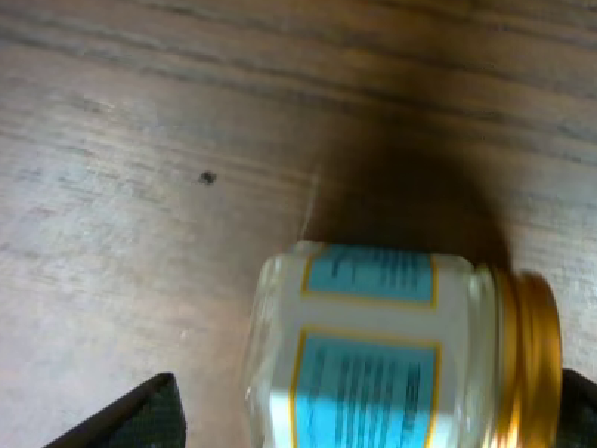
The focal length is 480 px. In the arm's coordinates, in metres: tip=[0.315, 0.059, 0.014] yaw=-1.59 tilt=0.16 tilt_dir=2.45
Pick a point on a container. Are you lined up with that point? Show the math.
Container: pixel (402, 364)
Spot straight below the gripper: (364, 397)
Error right in the picture ≈ 0.007 m
Error up in the picture ≈ 0.019 m
Picture right, in the arm's axes = (cos(yaw), sin(yaw)) = (cos(-1.59), sin(-1.59)) = (-0.019, -1.000)
Picture up, in the arm's axes = (-sin(yaw), cos(yaw)) = (1.000, -0.019)
Move = error right × picture right + error up × picture up = 0.007 × (-0.019, -1.000) + 0.019 × (1.000, -0.019) = (0.019, -0.007) m
Goal = tip + move = (0.315, 0.059) + (0.019, -0.007) = (0.334, 0.052) m
Length of the move = √(0.019² + (-0.007)²) = 0.02025 m
Lined up (within 0.02 m)? 0.02025 ≥ 0.02, so no
